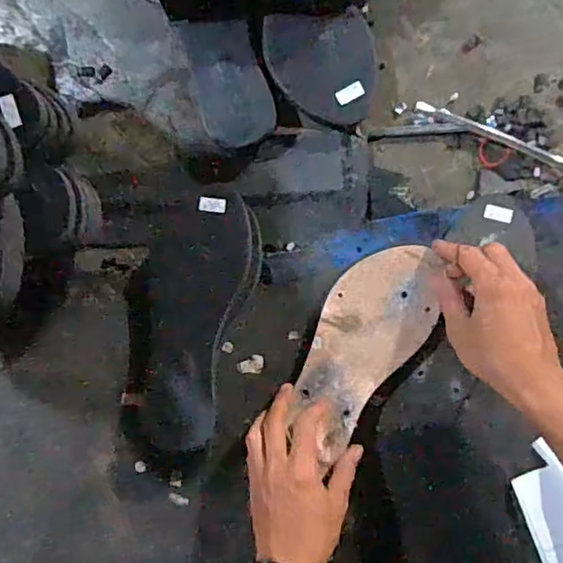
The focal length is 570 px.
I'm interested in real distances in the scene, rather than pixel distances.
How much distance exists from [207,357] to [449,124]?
31.7cm

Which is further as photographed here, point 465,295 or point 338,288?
point 338,288

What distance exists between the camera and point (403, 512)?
50.8 cm

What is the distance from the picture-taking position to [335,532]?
1.500ft

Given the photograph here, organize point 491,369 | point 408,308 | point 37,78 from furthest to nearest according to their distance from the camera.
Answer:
point 37,78 > point 408,308 > point 491,369

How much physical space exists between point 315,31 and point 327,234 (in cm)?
17.8

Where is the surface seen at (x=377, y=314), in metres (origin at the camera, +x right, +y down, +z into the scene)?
(0.087, 0.031, 0.516)

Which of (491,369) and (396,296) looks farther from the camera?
(396,296)

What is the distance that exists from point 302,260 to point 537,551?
1.131 ft

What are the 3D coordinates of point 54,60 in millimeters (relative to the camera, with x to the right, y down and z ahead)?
(-223, -215, 577)

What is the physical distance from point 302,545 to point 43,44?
0.526m

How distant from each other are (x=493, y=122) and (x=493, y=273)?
0.556 feet

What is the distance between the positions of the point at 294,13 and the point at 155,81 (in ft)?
0.487

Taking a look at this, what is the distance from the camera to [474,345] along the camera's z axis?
453 millimetres

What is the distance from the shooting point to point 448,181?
550mm

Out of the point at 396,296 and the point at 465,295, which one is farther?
the point at 396,296

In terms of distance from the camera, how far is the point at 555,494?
51.5 cm

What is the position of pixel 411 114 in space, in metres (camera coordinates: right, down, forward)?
(0.122, -0.155, 0.554)

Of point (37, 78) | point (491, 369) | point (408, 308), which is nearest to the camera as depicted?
point (491, 369)

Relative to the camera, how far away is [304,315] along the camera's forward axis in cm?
54.8

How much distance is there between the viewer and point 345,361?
1.704 feet

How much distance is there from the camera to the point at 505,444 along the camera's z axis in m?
0.521

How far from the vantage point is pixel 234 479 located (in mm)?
533
